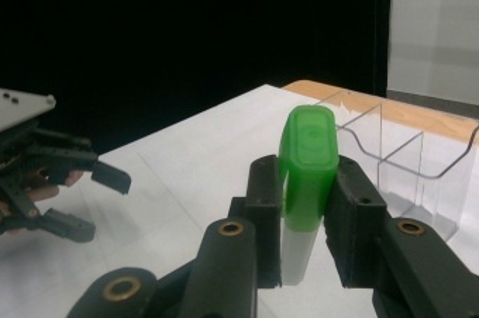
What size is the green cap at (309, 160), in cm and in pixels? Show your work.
Actual span ≈ 4.4 cm
Endpoints: (309, 106), (309, 231)
Span in the image = 231 - 106 = 125 px
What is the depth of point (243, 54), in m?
1.102
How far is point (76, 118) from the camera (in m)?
0.826
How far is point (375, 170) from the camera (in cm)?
22.6
